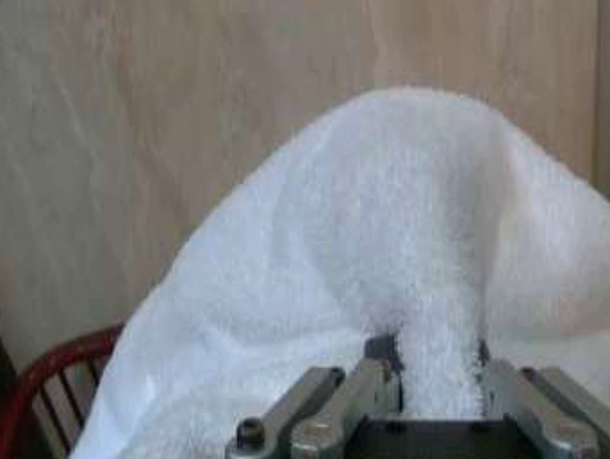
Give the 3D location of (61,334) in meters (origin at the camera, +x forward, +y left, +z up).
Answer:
(0.511, 0.191, -0.062)

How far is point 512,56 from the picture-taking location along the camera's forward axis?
42.9 centimetres

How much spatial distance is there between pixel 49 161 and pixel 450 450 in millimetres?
388

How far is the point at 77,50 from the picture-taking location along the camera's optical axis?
16.54 inches

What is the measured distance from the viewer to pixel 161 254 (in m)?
0.486

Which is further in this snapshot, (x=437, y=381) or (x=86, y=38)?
(x=86, y=38)

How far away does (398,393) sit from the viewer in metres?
0.177

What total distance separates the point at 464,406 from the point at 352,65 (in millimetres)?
288

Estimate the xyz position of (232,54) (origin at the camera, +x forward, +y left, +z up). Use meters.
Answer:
(0.423, 0.049, 0.094)

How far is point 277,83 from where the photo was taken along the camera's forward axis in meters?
0.433

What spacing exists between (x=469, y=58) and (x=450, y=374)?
0.297 metres

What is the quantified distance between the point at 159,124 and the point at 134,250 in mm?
85

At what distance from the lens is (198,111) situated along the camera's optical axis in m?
0.440

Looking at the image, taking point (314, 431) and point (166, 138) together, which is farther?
point (166, 138)

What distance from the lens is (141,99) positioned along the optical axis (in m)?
0.435

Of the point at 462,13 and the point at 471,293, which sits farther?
the point at 462,13

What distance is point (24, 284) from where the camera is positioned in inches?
19.35

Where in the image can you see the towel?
(409,211)
